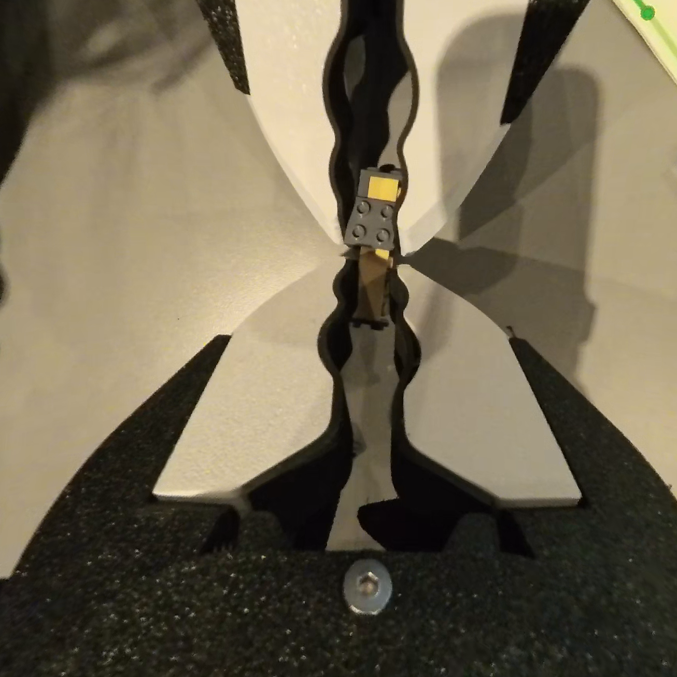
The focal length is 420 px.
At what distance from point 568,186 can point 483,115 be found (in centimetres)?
7.5

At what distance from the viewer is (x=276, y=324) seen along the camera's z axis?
3.90 inches

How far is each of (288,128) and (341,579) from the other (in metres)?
0.106

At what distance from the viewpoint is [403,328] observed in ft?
0.331

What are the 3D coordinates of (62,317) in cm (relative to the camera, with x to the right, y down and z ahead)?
(-11.3, -1.0, 18.4)

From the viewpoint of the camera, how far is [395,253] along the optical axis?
0.518ft

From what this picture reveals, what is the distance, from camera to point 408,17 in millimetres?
85

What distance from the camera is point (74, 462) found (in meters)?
0.195

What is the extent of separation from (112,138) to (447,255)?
0.141m

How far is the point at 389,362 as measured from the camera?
0.558ft

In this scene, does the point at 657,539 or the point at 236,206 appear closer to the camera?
the point at 657,539

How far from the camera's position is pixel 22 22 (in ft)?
0.534

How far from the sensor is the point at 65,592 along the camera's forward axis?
59 mm

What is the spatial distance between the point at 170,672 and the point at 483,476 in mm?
46

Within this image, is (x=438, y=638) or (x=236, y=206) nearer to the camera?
(x=438, y=638)

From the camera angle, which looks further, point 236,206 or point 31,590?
point 236,206

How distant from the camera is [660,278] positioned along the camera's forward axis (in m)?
0.150

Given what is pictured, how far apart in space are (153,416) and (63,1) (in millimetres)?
181

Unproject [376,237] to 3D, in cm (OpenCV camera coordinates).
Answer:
(1.3, -3.4, 13.4)

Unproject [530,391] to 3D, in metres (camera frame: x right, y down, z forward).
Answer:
(0.038, 0.010, 0.080)

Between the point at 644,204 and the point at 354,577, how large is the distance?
0.167 m
